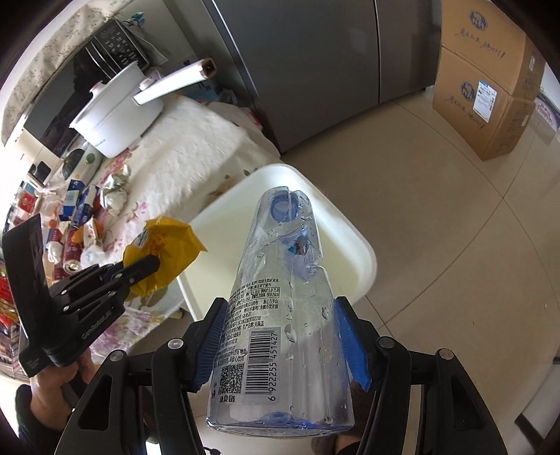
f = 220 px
> What's the z-distance of point <395, 260> from the camera?
1. 45.4 centimetres
2. 142.5 centimetres
3. 66.5 centimetres
4. 97.3 centimetres
1
> For this image, is point <424, 156> less than 120 centimetres away from the camera?
1. Yes
2. No
1
> How far off is point <395, 260> from point <424, 156>?
1. 57.1 centimetres
2. 36.0 centimetres
3. 22.7 centimetres
2
> How far does the camera sit from point <167, 140>?
1. 34.0 centimetres
2. 57.3 centimetres
3. 20.2 centimetres
1
> is the camera less than 10 centimetres away from point <210, 69>
1. Yes
2. No
2
> camera to point <310, 369> distance pls
1. 11.5 centimetres
2. 7.1 centimetres
2
> point <236, 390> vs point <250, 323>, which is further away
1. point <250, 323>
2. point <236, 390>
1
